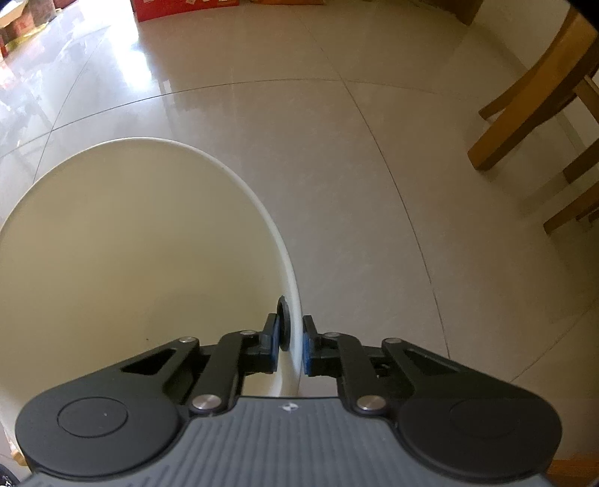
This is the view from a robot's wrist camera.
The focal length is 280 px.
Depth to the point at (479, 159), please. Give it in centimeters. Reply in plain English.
In this image, the depth of the point at (479, 159) is roughly 48.0 centimetres.
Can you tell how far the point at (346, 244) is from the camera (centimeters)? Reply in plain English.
The range from the camera to the point at (346, 244) is 41.8 centimetres.
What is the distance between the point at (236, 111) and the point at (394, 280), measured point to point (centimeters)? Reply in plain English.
As the crow flies, the point at (236, 111) to the point at (394, 280) is 41.1 centimetres.
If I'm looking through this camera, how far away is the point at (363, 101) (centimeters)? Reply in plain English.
The camera is separated from the point at (363, 101) by 53.5 centimetres.
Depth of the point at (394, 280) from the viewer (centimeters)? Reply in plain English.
Relative to the camera, the point at (394, 280) sits at a depth of 40.7 centimetres.
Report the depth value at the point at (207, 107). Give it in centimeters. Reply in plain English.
The camera sees the point at (207, 107) at a depth of 49.1 centimetres.
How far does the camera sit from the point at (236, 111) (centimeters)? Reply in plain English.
Measured from the camera, the point at (236, 111) is 49.1 centimetres away.
